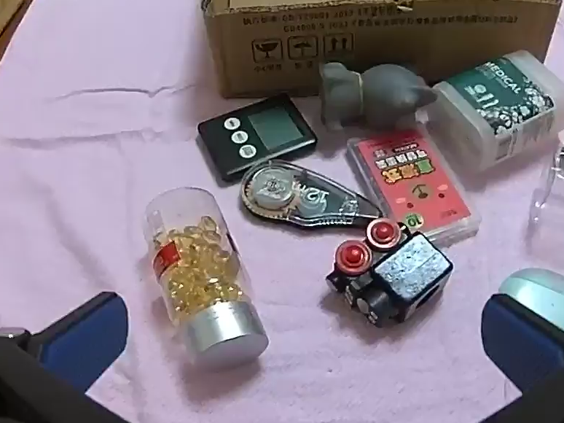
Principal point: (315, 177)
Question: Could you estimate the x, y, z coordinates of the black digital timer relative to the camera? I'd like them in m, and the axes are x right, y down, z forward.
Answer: -0.030, -0.026, 0.366

